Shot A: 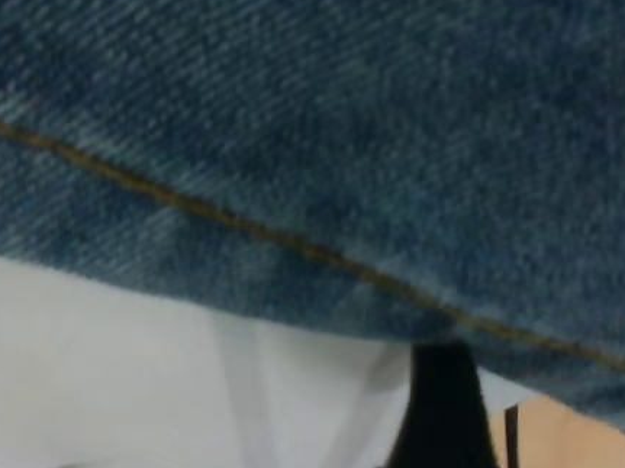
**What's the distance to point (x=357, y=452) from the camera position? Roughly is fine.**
15 cm.

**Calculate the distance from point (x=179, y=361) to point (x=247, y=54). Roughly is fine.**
6 cm.

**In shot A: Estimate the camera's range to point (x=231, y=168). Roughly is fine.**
10 cm.

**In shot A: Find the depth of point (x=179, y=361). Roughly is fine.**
13 cm.

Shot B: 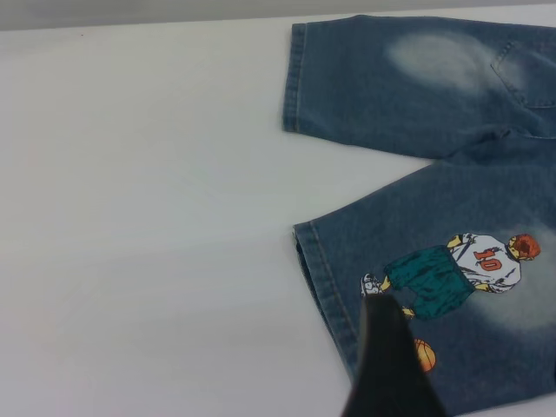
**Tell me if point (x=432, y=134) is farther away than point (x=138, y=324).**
Yep.

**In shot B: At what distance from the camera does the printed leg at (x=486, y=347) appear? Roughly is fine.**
44 cm.

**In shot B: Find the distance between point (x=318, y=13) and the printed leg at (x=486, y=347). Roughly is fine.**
50 cm.

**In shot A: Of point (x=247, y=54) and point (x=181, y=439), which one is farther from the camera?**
Point (x=181, y=439).

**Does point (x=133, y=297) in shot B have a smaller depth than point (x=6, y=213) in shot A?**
Nope.

